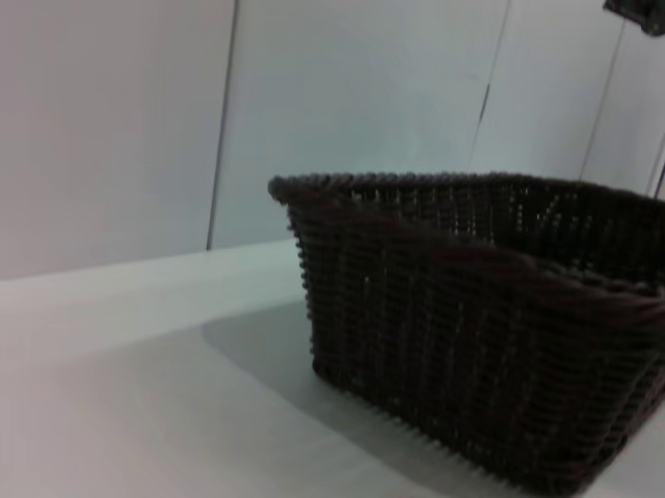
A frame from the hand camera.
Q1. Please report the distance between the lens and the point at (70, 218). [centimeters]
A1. 49.2 cm

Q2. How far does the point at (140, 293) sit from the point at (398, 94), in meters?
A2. 0.356 m

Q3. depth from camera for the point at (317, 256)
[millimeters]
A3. 371 mm

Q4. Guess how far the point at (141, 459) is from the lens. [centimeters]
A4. 31.3 cm

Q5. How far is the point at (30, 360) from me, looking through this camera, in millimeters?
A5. 379 mm

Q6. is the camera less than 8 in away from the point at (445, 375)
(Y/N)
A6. N

